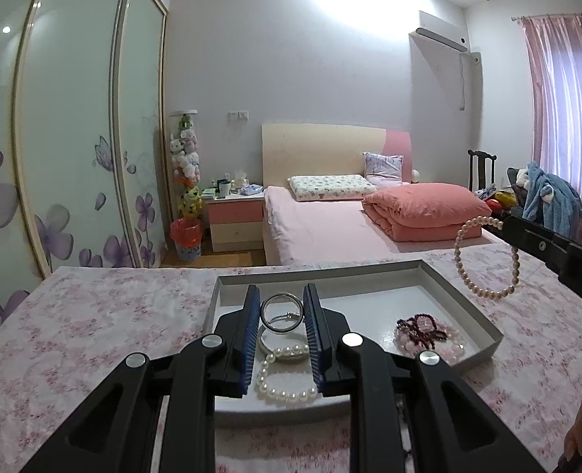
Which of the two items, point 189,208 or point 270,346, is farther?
point 189,208

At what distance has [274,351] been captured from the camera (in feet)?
0.821

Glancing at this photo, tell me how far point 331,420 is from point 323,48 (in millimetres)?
2575

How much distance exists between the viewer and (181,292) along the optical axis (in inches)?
14.15

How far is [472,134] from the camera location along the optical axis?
2429mm

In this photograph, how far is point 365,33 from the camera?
1863 millimetres

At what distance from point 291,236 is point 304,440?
1.181m

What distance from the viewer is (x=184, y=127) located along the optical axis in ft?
5.968

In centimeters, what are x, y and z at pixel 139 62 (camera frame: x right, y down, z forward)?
(-108.0, -124.8, 126.4)

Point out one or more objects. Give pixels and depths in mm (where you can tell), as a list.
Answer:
- pearl bracelet (283, 396)
- pink floral cloth (97, 332): 252 mm
- silver bangle (264, 319)
- sliding wardrobe (76, 146): 807 mm
- shallow white tray (442, 300): 327 mm
- bed (324, 228): 1425 mm

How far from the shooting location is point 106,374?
0.197 m

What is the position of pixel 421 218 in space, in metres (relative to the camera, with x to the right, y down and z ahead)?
(0.669, -0.089, 1.184)

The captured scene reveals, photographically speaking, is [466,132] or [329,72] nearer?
[329,72]

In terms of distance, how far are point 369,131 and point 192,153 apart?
1.618 metres

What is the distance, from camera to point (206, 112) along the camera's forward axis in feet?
6.430

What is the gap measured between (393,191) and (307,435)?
4.654ft

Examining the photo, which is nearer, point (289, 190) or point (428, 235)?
point (428, 235)

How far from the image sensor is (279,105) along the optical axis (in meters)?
2.047
